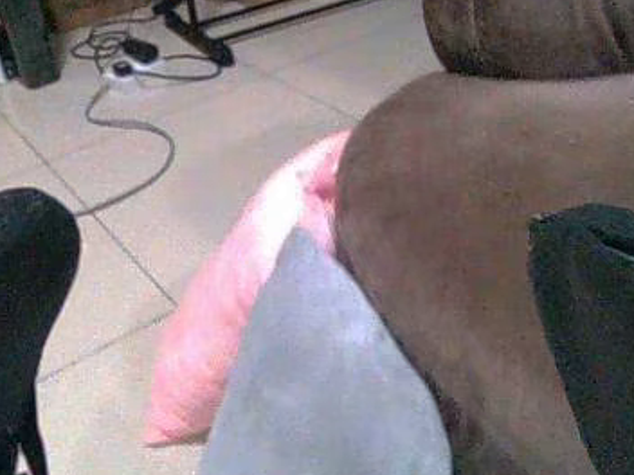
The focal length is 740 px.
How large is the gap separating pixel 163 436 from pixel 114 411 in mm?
96

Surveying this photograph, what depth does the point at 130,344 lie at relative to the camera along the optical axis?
1051 mm

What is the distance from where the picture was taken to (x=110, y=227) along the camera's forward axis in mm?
1278

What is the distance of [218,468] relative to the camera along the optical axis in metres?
0.57

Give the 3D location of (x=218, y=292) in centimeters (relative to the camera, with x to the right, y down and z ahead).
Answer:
(-10.9, 5.9, 80.2)

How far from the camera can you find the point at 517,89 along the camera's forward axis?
0.74 m

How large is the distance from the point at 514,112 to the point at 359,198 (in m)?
0.17

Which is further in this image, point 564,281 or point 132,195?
point 132,195

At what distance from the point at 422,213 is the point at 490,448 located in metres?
0.18

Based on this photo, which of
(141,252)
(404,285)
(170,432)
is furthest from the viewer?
(141,252)

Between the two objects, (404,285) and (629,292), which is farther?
(404,285)

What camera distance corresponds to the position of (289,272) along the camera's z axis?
590 mm

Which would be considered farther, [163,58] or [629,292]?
[163,58]

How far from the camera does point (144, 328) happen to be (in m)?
1.08

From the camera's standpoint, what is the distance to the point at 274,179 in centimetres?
80.0

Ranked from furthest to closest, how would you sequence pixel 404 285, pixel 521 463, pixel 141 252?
1. pixel 141 252
2. pixel 404 285
3. pixel 521 463

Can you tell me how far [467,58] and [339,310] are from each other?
36.8cm

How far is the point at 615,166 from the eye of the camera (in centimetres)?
58.0

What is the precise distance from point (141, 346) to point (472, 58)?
0.60m

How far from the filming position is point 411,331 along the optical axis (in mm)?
536

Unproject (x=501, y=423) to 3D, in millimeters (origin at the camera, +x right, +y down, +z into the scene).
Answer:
(112, 113, 473)

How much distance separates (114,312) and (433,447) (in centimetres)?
75.2

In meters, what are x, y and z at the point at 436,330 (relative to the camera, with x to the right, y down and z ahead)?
(0.080, 0.063, 0.521)
